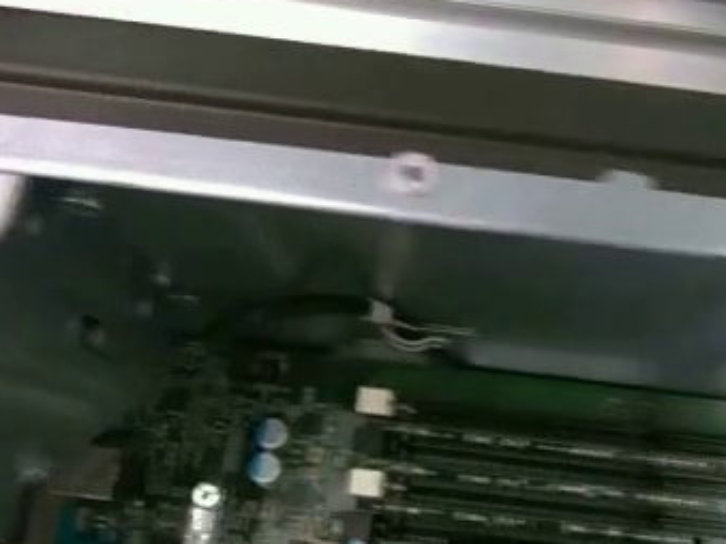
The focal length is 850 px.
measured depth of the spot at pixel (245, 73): 9 centimetres.
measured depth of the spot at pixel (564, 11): 29 centimetres.
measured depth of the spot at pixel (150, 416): 24 centimetres.
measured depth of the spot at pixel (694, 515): 22 centimetres.
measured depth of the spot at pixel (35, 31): 10 centimetres.
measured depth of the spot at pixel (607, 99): 9 centimetres.
